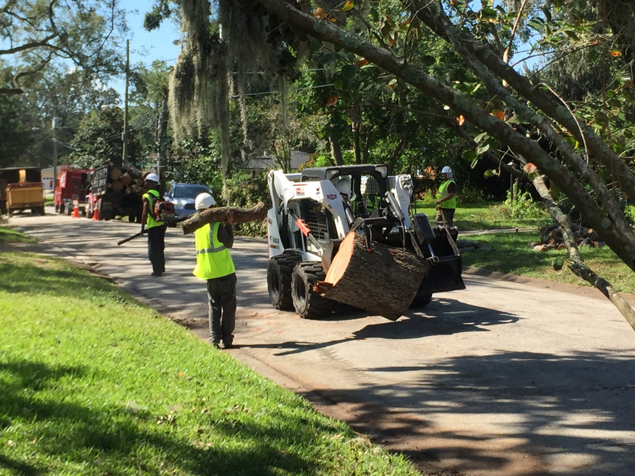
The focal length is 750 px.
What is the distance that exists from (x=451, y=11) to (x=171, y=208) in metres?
6.80

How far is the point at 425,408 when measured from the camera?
698cm

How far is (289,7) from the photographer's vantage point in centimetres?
486

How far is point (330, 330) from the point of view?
412 inches

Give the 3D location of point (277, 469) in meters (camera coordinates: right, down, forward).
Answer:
(-0.26, 1.50, 4.83)

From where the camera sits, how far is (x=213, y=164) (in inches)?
1377

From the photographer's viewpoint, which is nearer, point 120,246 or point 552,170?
point 552,170

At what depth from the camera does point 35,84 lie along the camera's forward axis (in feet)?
100.0

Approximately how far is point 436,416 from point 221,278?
12.4 ft

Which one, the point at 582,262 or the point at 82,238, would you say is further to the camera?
the point at 82,238

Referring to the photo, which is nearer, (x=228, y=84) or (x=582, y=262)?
(x=582, y=262)

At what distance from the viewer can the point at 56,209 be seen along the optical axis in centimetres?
4912

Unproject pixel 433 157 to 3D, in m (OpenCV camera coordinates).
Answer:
(4.23, -2.93, 27.14)

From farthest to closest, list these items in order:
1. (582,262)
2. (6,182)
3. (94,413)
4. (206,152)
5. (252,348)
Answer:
1. (6,182)
2. (206,152)
3. (252,348)
4. (94,413)
5. (582,262)

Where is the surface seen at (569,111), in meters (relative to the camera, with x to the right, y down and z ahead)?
(1.36, -0.68, 4.02)

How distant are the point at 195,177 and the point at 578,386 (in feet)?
101

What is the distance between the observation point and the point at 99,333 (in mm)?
8078

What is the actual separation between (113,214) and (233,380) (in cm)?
2925

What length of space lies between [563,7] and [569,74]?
92 cm

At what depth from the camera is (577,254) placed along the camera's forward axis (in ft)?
12.1

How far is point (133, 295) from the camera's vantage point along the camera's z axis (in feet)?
44.6

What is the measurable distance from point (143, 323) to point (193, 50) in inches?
201

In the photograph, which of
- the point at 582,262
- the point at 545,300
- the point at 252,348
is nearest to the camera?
the point at 582,262
